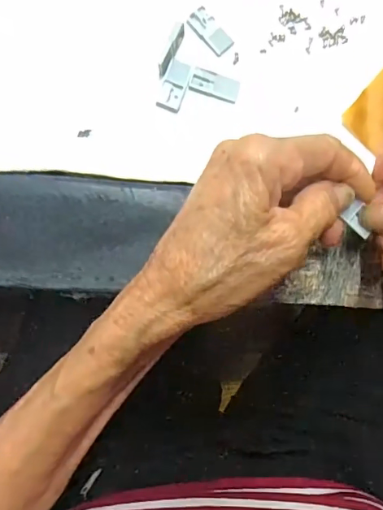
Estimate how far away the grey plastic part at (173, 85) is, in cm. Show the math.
Edges: (182, 62), (165, 109)
True span ≈ 2.8 cm
Span in the image = √((182 - 165)² + (109 - 62)²) = 50 px
Focal length ≈ 470 px
Distance from the camera = focal length × true span / span in the image = 470 × 2.8 / 50 = 26.3 cm
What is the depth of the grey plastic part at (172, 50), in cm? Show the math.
Edges: (183, 22), (159, 78)
True span ≈ 3.3 cm
Span in the image = √((183 - 159)² + (78 - 22)²) = 61 px
Distance from the camera = focal length × true span / span in the image = 470 × 3.3 / 61 = 25.4 cm
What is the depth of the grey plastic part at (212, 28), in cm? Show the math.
Edges: (192, 12), (226, 51)
True span ≈ 2.9 cm
Span in the image = √((226 - 192)² + (51 - 12)²) = 52 px
Distance from the camera = focal length × true span / span in the image = 470 × 2.9 / 52 = 26.2 cm
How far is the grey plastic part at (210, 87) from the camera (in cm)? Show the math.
Edges: (191, 77), (238, 92)
True span ≈ 2.8 cm
Span in the image = √((238 - 191)² + (92 - 77)²) = 49 px
Distance from the camera = focal length × true span / span in the image = 470 × 2.8 / 49 = 26.9 cm
